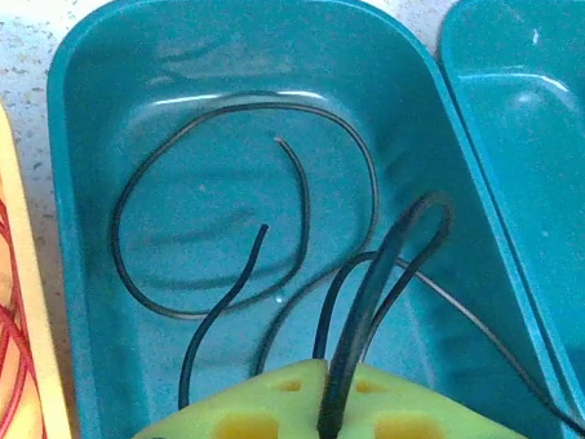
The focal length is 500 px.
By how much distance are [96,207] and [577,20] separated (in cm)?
28.8

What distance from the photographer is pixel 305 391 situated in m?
0.078

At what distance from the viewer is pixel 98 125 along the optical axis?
0.728ft

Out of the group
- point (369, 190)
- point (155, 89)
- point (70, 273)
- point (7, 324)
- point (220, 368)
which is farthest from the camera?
point (369, 190)

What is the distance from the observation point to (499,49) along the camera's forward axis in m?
0.298

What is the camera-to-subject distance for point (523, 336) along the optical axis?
7.64 inches

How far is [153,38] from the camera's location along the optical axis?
215 mm

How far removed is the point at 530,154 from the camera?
30.8cm

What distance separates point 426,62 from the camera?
8.94 inches

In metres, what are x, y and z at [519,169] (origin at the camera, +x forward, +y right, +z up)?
(0.302, 0.140, 0.031)

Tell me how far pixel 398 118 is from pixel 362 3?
5.8 centimetres

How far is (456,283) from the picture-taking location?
8.97 inches

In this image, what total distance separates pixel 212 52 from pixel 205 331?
0.128m

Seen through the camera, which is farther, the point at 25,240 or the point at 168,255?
the point at 168,255

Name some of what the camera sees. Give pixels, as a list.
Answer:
- black cable (393,245)

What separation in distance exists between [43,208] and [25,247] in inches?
2.98

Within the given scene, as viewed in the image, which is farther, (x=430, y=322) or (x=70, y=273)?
(x=430, y=322)

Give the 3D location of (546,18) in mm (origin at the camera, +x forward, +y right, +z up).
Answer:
(283, 150, 119)
